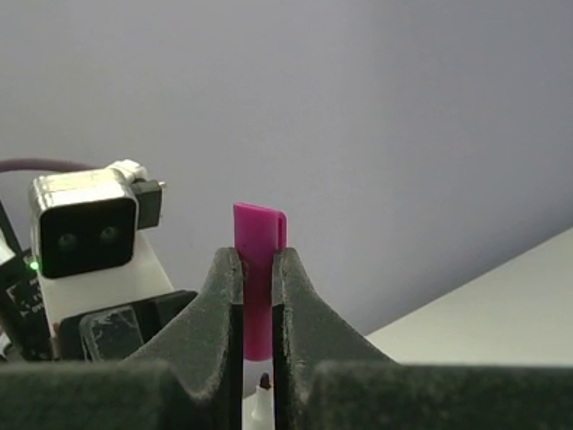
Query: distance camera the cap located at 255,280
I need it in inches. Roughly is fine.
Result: 5 inches
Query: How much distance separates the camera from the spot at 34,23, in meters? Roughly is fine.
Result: 0.68 meters
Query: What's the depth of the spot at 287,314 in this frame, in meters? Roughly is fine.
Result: 0.10 meters
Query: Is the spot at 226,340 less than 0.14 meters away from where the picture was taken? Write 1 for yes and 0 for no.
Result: 1
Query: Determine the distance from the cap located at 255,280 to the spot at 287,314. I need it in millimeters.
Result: 33 millimeters
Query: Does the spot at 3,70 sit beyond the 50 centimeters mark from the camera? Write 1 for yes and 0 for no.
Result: 1
